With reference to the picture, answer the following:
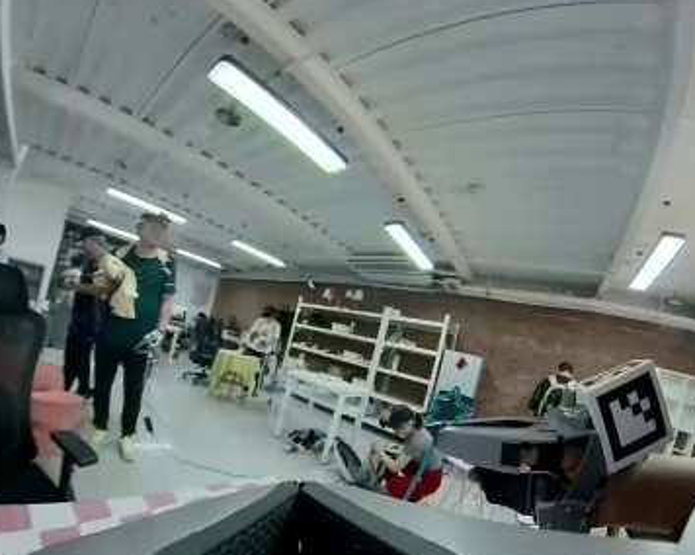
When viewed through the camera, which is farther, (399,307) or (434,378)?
(399,307)

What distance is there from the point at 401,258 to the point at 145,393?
423.4 cm

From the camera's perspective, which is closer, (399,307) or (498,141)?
(498,141)

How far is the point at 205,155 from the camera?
124.26 inches

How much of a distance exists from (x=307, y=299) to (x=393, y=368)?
6.570 feet

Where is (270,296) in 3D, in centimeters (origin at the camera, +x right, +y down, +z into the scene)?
(-145.2, 33.0, 545.2)

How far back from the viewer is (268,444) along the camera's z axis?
264.8 centimetres

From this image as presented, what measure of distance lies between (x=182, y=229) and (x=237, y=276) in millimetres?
1381

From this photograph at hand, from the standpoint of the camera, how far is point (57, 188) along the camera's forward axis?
3.955m

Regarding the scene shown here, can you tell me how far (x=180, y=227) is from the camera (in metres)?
5.030

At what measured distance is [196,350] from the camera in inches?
166.36

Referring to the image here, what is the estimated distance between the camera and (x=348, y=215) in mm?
4044

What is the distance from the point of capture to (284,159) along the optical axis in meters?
3.049

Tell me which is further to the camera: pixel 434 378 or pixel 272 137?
pixel 434 378

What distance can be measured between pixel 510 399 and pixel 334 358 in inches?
112.67

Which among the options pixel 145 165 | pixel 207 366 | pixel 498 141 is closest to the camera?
pixel 498 141

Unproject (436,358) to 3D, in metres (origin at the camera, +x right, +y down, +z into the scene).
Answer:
(1.341, 1.164, 4.249)

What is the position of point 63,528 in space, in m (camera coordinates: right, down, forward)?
(-0.415, 0.358, 0.210)

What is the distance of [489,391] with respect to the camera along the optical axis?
13.456 feet

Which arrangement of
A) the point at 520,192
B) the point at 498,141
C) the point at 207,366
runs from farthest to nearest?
the point at 207,366 > the point at 520,192 > the point at 498,141

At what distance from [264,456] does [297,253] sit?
149.66 inches

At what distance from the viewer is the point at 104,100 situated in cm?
222.4

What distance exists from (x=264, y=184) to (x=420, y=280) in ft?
9.443
